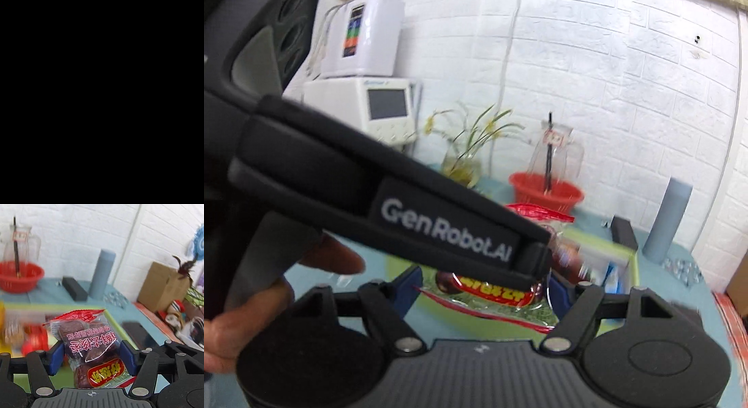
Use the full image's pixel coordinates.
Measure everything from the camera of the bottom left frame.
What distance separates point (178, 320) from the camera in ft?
2.640

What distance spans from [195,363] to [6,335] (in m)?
0.245

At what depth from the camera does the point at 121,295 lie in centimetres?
73.6

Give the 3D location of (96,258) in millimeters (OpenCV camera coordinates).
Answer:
(-23, -217, 717)

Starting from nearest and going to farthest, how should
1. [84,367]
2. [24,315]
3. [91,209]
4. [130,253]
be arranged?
[84,367] → [24,315] → [91,209] → [130,253]

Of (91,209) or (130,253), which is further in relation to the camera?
(130,253)

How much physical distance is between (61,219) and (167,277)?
0.590m

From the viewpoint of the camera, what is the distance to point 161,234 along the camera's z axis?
0.802 metres

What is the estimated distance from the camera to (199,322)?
72.8 centimetres

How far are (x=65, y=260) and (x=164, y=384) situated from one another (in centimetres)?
58.1

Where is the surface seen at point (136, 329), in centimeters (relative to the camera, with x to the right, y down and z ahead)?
(11.1, 7.5, 50.9)

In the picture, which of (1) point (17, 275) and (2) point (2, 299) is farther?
(1) point (17, 275)

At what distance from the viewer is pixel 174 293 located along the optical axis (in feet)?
2.858

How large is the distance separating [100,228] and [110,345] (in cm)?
62.1

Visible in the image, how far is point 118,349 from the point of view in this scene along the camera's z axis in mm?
141

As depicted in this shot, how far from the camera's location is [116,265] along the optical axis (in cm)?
79.0

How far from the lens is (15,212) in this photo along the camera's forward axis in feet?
1.481
